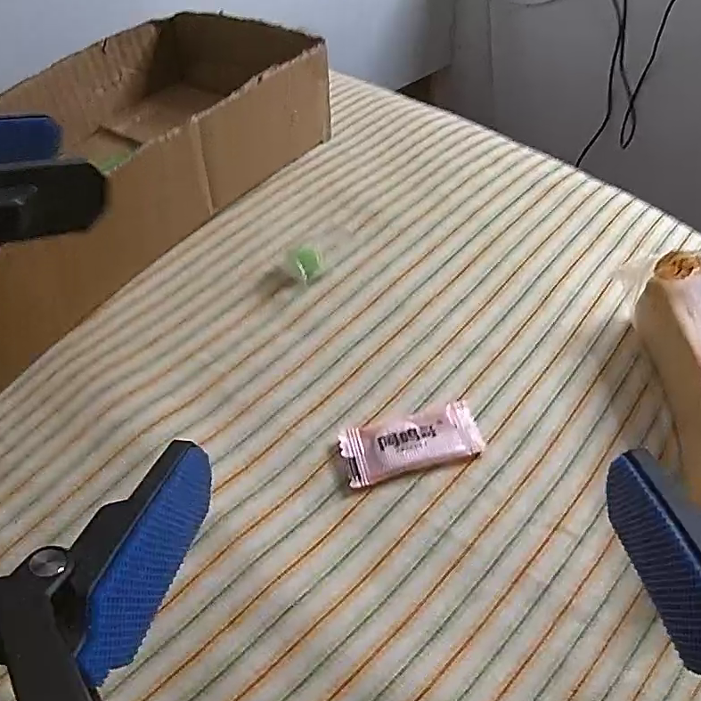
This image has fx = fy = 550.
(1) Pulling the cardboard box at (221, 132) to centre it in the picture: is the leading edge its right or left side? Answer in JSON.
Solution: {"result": "right"}
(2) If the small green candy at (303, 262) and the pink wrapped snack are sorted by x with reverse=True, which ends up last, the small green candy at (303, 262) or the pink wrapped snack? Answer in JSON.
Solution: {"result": "the small green candy"}
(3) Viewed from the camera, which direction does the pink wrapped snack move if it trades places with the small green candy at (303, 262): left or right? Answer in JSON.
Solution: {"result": "left"}
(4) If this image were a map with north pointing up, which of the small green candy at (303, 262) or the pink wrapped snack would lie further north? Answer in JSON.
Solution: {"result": "the small green candy"}
